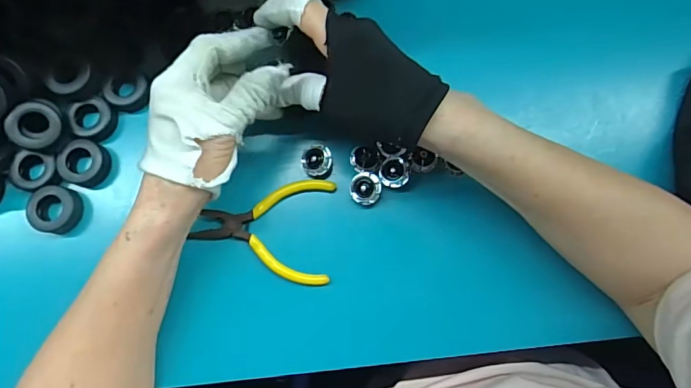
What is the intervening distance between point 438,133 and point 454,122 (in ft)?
0.038

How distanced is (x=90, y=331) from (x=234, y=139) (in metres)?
0.151

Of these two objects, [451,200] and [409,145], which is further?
[451,200]

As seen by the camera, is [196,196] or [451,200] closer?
[196,196]

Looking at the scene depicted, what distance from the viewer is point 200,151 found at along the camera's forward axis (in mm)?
287

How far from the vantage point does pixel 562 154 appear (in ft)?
0.942

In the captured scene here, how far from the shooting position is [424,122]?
28.1cm

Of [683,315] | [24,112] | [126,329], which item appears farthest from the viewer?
[24,112]

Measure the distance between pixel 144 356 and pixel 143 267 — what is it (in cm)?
7.2

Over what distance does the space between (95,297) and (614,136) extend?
403 millimetres

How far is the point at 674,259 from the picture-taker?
28.2 cm

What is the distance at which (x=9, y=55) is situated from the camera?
350mm

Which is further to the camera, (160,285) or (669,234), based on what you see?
(160,285)

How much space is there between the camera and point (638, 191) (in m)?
0.279

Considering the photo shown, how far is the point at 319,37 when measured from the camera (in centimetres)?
28.8

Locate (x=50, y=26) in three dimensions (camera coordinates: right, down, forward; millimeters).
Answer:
(-232, -132, 362)

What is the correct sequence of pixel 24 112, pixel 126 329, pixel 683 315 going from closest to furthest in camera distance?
pixel 683 315
pixel 126 329
pixel 24 112

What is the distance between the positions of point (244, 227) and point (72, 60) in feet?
0.631

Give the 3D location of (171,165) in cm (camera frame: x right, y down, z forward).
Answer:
(-10.9, -1.8, 28.7)

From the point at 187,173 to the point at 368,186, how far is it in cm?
13.6

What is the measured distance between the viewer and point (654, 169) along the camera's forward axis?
1.201 feet

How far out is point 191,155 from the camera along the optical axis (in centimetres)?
28.5

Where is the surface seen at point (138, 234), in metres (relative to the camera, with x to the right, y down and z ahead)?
(-0.131, 0.025, 0.293)
